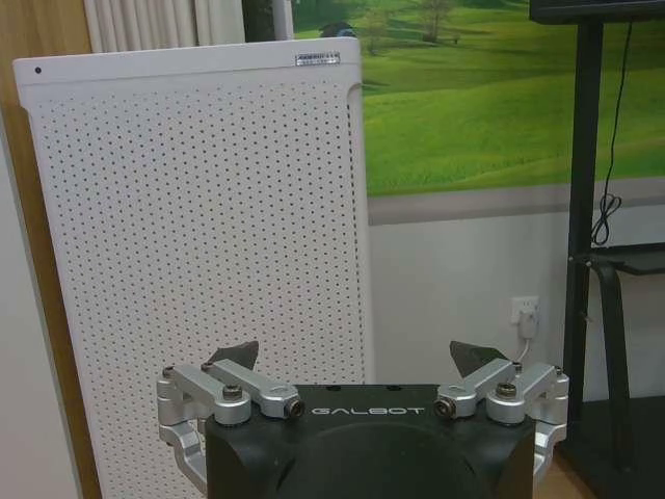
Which is farther out, the spot at pixel [71, 461] or the spot at pixel [535, 135]?
spot at pixel [535, 135]
Depth to the spot at pixel [380, 134], please. I need it in m. Roughly is fine.
1.17
What's the camera's distance to the spot at pixel [320, 251] in m? Roughly is fine.
0.70
what is distance of the spot at pixel [546, 267] to the camera
I need it in m. Roughly is fine.
1.25
Along the viewing direction, how far away is the spot at pixel [217, 231] in m? Roughly is fine.
0.69
From the camera, how far is the spot at pixel [617, 455] in m? Roughly is fine.
1.00
What is the direct line distance between the spot at pixel [380, 134] and the spot at pixel [535, 135] in m? Roughly is fine.
0.45
